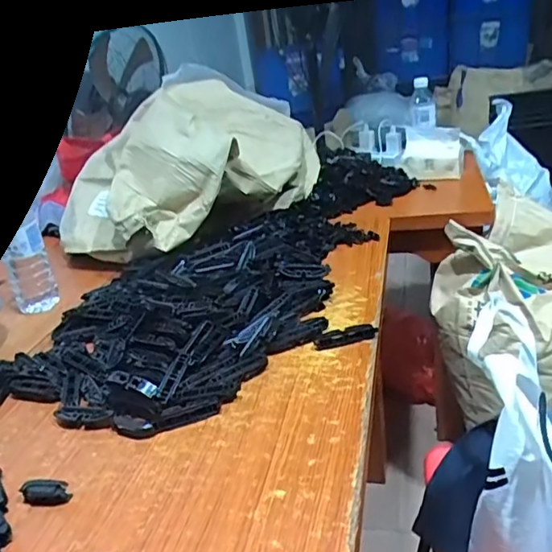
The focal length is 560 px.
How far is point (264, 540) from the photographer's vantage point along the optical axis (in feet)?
1.508

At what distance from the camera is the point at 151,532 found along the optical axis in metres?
0.484

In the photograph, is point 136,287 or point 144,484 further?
point 136,287

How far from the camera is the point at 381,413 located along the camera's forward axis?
1342 mm

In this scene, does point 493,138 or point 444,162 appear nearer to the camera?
point 444,162

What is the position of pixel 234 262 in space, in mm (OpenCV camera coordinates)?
(-66, -21, 880)

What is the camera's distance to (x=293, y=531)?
46.3 centimetres

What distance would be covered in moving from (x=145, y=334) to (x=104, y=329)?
3.53 inches

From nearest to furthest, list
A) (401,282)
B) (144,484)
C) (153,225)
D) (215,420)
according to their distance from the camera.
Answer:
(144,484)
(215,420)
(153,225)
(401,282)

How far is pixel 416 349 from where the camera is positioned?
1506mm

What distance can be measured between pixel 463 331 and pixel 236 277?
1.420 ft

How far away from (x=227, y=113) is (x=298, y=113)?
53.44 inches

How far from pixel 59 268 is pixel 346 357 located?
2.225ft

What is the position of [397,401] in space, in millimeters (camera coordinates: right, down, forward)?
(301, 313, 1385)

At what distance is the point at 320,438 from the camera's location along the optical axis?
0.557 m

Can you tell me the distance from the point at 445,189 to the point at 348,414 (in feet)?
2.529

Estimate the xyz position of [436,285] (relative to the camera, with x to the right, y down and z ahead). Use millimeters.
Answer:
(305, 18, 1057)

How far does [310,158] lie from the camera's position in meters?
1.179

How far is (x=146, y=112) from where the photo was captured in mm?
1066

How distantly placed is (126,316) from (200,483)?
0.324m

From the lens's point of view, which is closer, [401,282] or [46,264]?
[46,264]

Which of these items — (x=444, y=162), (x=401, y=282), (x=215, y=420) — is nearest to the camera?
(x=215, y=420)

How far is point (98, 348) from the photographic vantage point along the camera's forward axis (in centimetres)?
75.0
